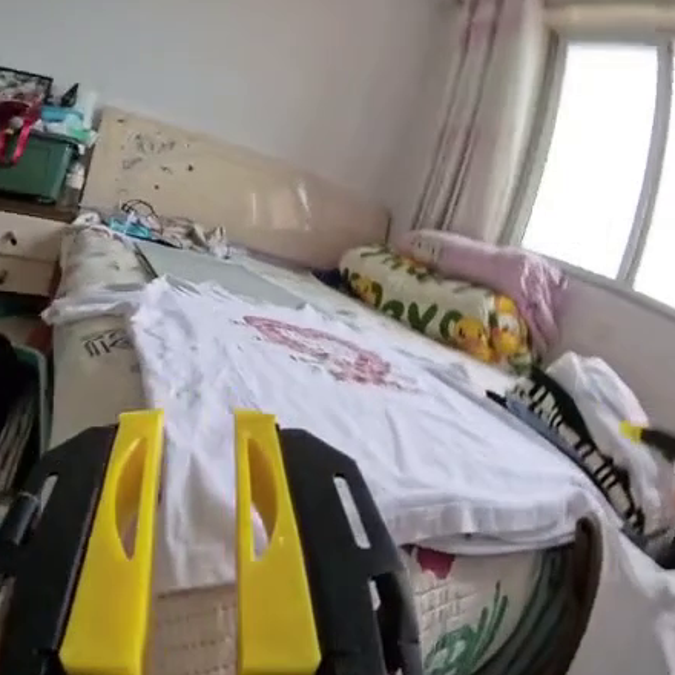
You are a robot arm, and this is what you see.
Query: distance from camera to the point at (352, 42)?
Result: Roughly 3.025 m
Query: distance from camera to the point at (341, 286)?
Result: Roughly 2.809 m
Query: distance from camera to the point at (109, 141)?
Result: Roughly 2.311 m
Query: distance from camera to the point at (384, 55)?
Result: Roughly 3.197 m
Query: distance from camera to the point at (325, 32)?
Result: Roughly 2.896 m
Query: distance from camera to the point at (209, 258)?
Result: Roughly 1.970 m
